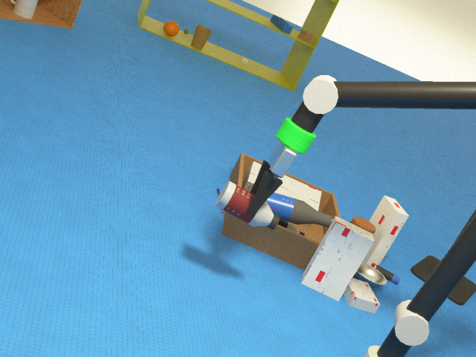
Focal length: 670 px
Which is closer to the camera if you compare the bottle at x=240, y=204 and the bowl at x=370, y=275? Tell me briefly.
The bottle is closer to the camera.

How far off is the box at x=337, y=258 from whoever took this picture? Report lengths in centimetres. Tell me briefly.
Roughly 148 centimetres from the viewpoint.

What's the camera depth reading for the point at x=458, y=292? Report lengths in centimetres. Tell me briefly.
Approximately 186 centimetres.

